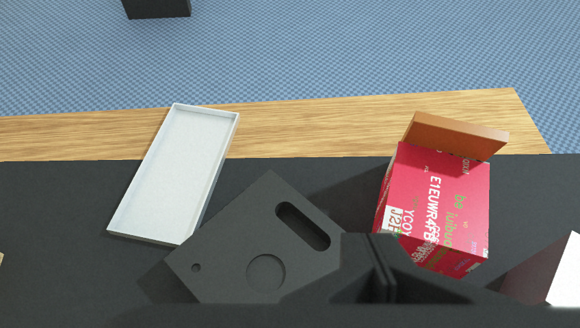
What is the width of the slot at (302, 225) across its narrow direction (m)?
0.018 m
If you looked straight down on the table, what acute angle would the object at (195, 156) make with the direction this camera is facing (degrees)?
12°
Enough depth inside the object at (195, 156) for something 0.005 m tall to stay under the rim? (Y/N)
Y
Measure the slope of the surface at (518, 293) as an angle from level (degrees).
90°
